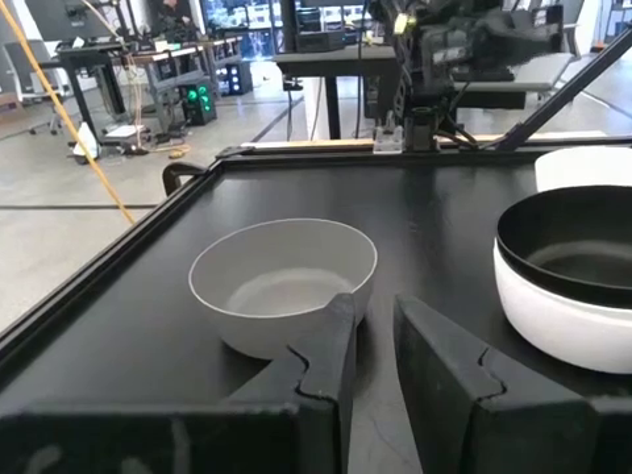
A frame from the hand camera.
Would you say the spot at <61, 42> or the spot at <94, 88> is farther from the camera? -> the spot at <94, 88>
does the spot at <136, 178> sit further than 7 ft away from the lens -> yes
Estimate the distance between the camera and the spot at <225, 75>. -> 19 ft
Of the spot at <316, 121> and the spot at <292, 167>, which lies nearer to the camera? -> the spot at <292, 167>
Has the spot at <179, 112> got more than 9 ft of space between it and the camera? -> yes
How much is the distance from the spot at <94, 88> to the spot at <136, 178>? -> 7 ft
